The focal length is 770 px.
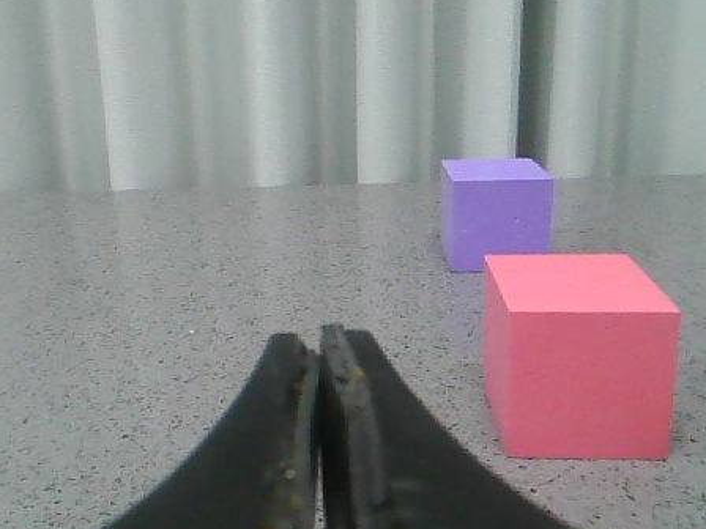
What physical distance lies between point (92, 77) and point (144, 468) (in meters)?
0.491

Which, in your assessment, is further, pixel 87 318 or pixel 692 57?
pixel 692 57

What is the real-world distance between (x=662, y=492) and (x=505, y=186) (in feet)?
0.745

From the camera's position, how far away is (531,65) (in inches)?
27.93

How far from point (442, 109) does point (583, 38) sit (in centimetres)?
13.6

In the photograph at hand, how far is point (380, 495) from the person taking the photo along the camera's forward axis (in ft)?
0.247

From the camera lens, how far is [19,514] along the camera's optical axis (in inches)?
10.84

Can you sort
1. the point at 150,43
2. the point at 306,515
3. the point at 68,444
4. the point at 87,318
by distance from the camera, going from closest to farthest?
the point at 306,515 < the point at 68,444 < the point at 87,318 < the point at 150,43

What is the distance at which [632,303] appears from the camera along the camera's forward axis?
288 millimetres

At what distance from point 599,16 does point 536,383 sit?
49.2 centimetres

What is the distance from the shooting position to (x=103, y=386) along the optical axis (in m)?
0.361

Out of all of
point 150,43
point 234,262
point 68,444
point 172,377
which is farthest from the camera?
point 150,43

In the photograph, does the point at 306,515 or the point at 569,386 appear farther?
the point at 569,386

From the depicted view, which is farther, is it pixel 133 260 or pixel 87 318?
pixel 133 260

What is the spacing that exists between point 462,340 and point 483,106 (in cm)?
35.9

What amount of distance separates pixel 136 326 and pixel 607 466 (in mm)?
249

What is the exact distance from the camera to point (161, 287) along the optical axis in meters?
0.477

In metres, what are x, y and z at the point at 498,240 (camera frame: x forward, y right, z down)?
(0.486, 0.090, -0.015)

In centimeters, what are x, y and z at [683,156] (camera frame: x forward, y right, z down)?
(73.0, 30.5, -10.1)

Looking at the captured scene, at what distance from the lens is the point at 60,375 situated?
37.1 cm

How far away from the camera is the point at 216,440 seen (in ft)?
0.287

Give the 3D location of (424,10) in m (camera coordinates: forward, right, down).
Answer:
(0.682, 0.064, -0.228)

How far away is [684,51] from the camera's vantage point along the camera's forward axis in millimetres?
698
